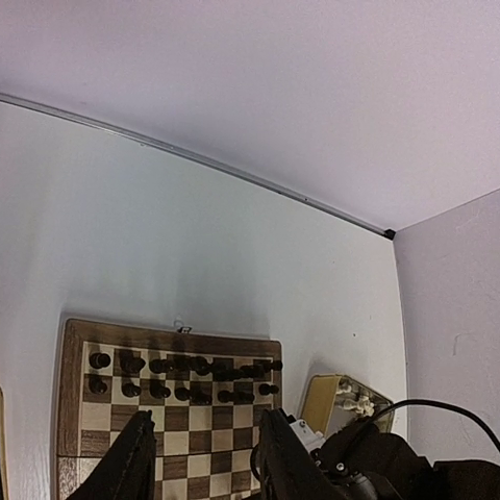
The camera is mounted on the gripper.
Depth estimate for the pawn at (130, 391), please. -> 34.1 cm
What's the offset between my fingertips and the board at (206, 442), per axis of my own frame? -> Left 0.4 cm, down 28.1 cm and forward 17.6 cm
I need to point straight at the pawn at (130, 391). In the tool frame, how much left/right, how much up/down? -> Left 8.3 cm and down 19.6 cm
